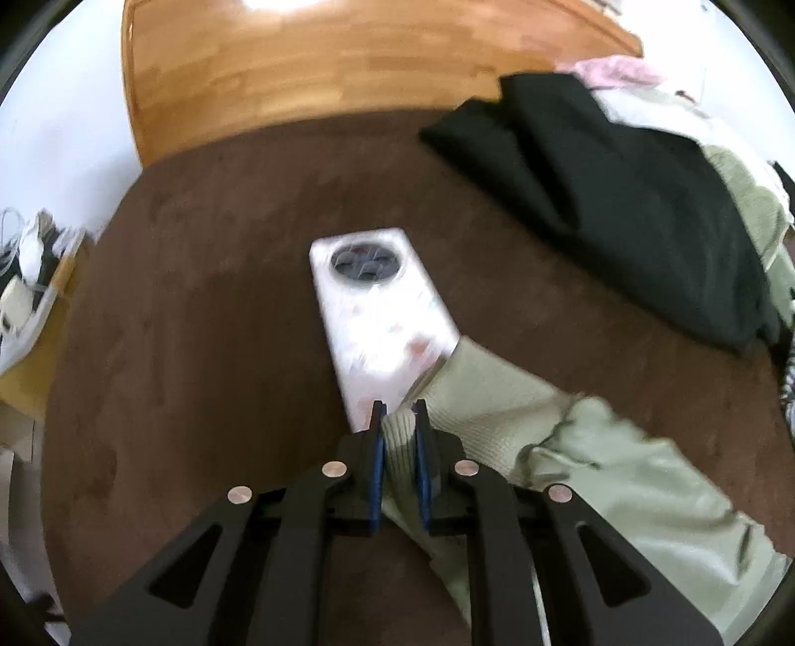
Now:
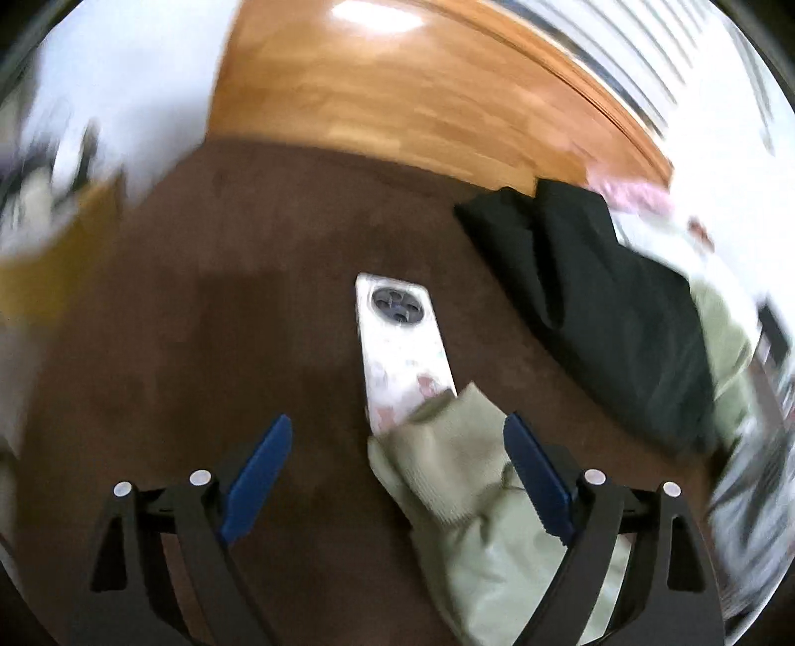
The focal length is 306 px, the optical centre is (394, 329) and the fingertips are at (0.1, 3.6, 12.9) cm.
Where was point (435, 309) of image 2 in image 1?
[416, 250]
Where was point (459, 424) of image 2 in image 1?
[451, 401]
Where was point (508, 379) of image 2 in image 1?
[528, 312]
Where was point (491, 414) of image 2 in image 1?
[493, 376]
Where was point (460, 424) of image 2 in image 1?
[452, 401]
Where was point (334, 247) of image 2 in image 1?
[282, 222]
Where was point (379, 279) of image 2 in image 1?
[338, 239]
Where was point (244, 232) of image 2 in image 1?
[183, 247]
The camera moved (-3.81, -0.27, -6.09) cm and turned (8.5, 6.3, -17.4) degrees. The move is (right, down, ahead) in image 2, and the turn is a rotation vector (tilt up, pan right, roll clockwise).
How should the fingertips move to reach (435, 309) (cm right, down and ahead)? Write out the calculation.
Match in image 1: (416, 250)
Lens distortion: small
With the camera's turn undone = (416, 250) rotated by (-8.5, -6.3, 17.4) degrees = (398, 301)
Parallax in x = 398 − 435 = -37 px
Pixels from centre = 398 − 394 = 4 px
Depth = (focal length × move right − pixels from centre × move ahead) / parallax = (306 × (-3.81) − 4 × (-6.09)) / (-37) = (-1165.86 − (-24.36)) / (-37) = -1141.5 / (-37) = 30.9 cm
Right of the camera = (x − centre x) × depth / focal length = (435 − 394) × 30.9 / 306 = 4.1 cm
Down from the camera = (y − centre y) × depth / focal length = (309 − 329) × 30.9 / 306 = -2.0 cm
From the fingertips = (right, down, depth) − fingertips = (4.1, -2.0, 30.9) − (0.1, 3.6, 12.9) = (4.0, -5.6, 18.0) cm
Would the fingertips close on that exact spot? no
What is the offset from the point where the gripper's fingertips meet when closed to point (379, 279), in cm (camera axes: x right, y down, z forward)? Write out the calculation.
Match in image 1: (338, 239)
Lens distortion: small
With the camera's turn undone = (338, 239) rotated by (-8.5, -6.3, 17.4) degrees = (328, 267)
Parallax in x = 328 − 379 = -51 px
Pixels from centre = 328 − 394 = -66 px
Depth = (focal length × move right − pixels from centre × move ahead) / parallax = (306 × (-3.81) − (-66) × (-6.09)) / (-51) = (-1165.86 − 401.94) / (-51) = -1567.8 / (-51) = 30.7 cm
Right of the camera ≈ -1.6 cm
Down from the camera ≈ -5.2 cm
From the fingertips = (right, down, depth) − fingertips = (-1.6, -5.2, 30.7) − (0.1, 3.6, 12.9) = (-1.7, -8.8, 17.8) cm
Would the fingertips close on that exact spot? no
